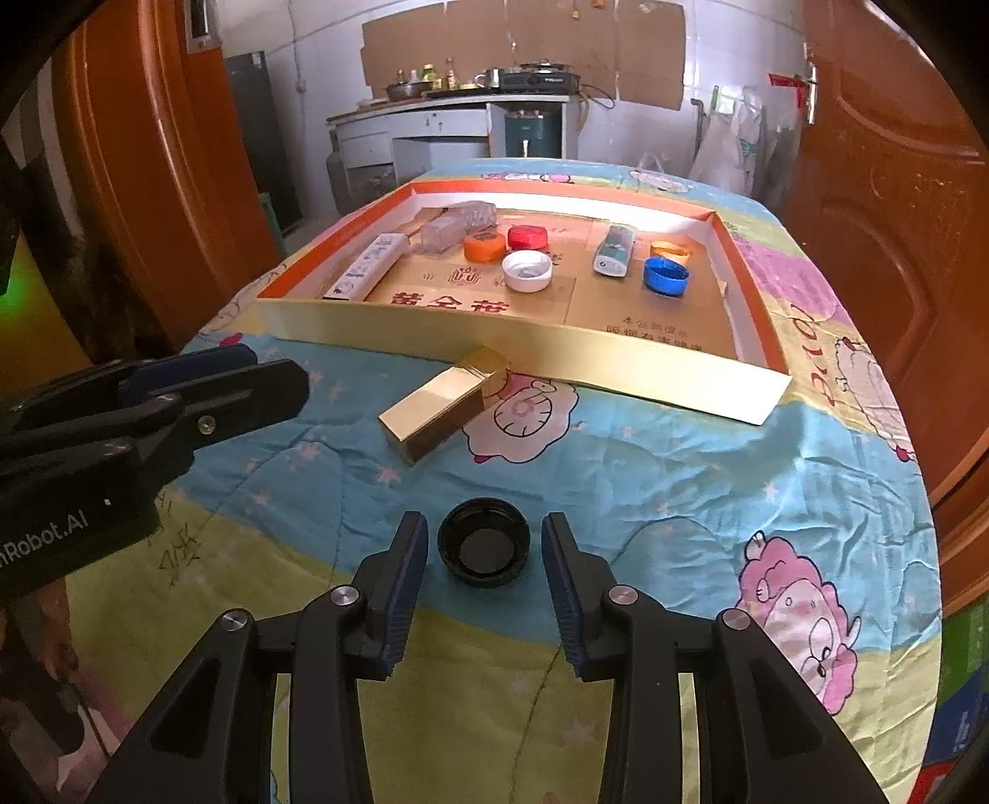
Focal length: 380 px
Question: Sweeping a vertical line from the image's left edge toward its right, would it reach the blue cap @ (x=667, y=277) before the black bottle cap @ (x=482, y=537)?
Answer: no

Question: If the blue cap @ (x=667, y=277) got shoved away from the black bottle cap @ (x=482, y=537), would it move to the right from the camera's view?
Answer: yes

